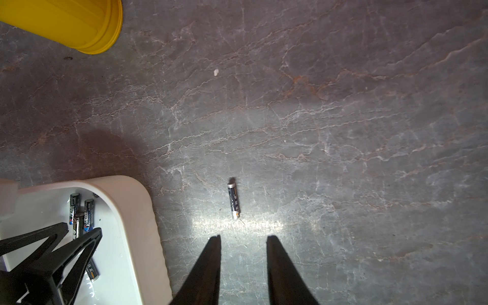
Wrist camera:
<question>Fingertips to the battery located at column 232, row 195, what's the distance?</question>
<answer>approximately 117 mm</answer>
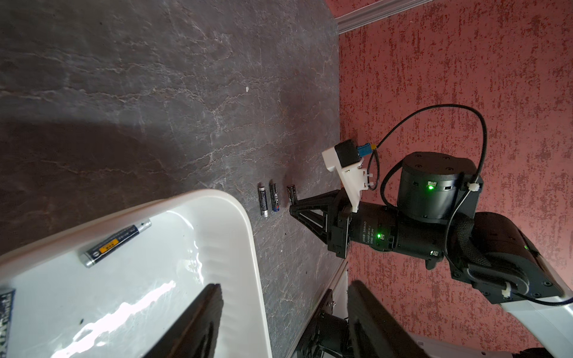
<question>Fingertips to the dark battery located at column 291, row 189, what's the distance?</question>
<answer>approximately 278 mm</answer>
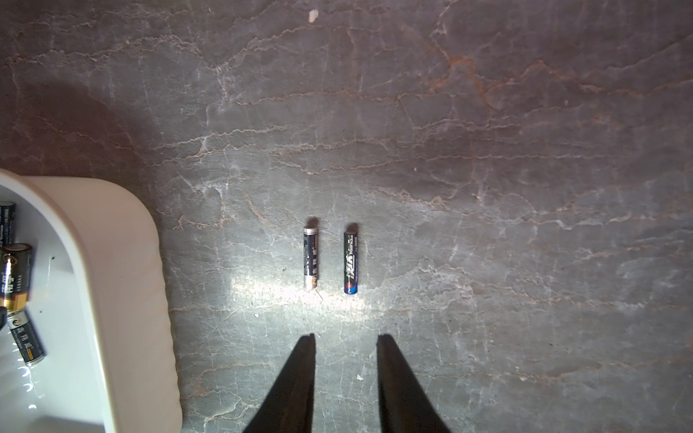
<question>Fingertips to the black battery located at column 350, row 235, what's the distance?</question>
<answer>approximately 82 mm</answer>
